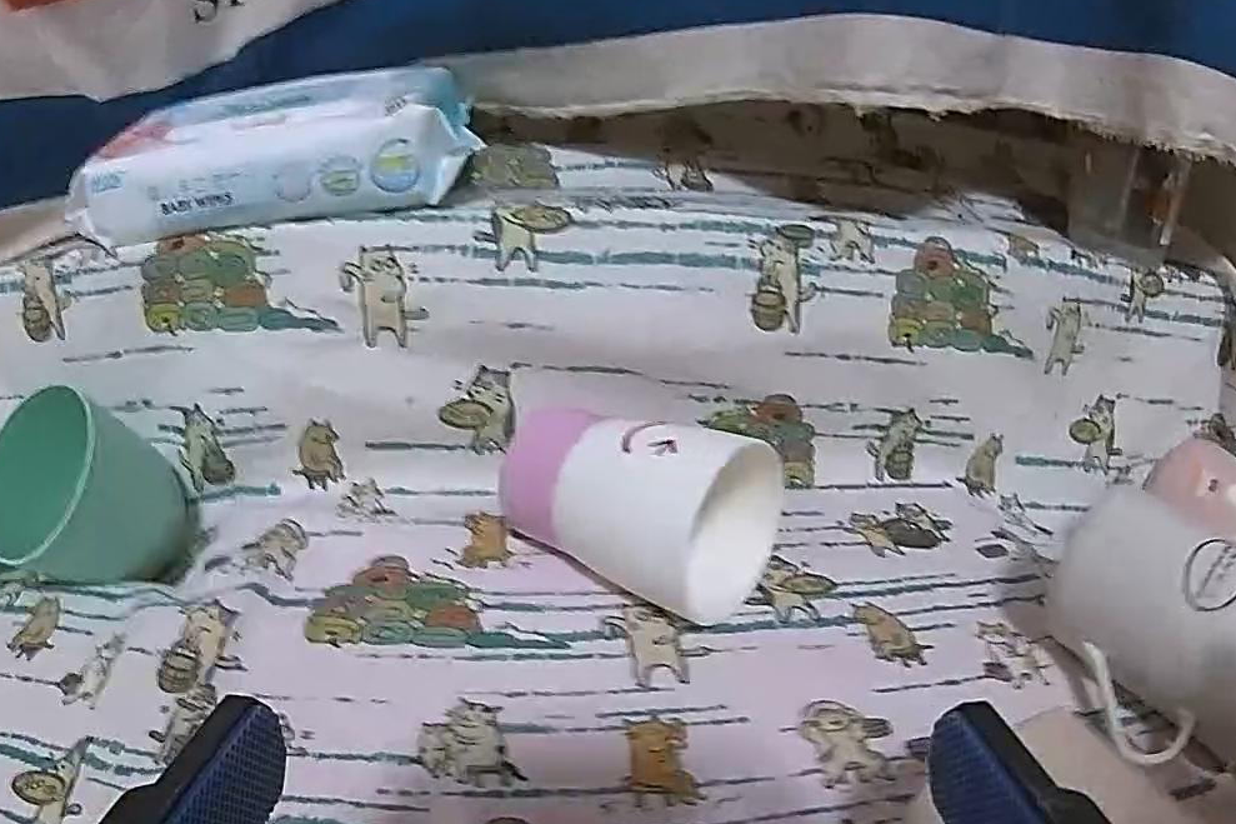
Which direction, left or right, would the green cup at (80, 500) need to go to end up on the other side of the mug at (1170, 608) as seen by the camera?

Right

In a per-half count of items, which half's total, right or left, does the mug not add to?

Left

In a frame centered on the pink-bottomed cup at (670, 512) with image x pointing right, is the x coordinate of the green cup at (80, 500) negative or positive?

Negative

